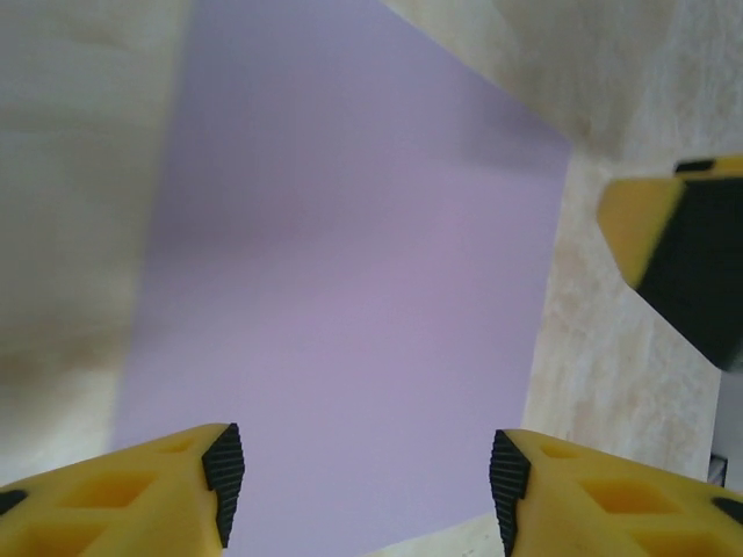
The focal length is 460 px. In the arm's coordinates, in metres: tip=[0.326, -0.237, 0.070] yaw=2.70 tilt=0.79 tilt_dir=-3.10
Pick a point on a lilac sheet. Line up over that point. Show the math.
Lilac sheet: pixel (350, 254)
Going straight down, the gripper lands at: (243, 382)
Offset right in the image ≈ 0.039 m
Offset up in the image ≈ 0.036 m
Image right, in the arm's axes = (cos(yaw), sin(yaw)) = (cos(2.70), sin(2.70)) = (-0.904, 0.427)
Image up, in the arm's axes = (-sin(yaw), cos(yaw)) = (-0.427, -0.904)
Move = offset right · image right + offset up · image up = 0.039 · (-0.904, 0.427) + 0.036 · (-0.427, -0.904) = (-0.051, -0.016) m
New position = tip + move = (0.326, -0.237) + (-0.051, -0.016) = (0.275, -0.253) m
Length of the move = √((-0.051)² + (-0.016)²) = 0.053 m
Lined up before moving (within 0.02 m)? 0.053 ≥ 0.02, so no
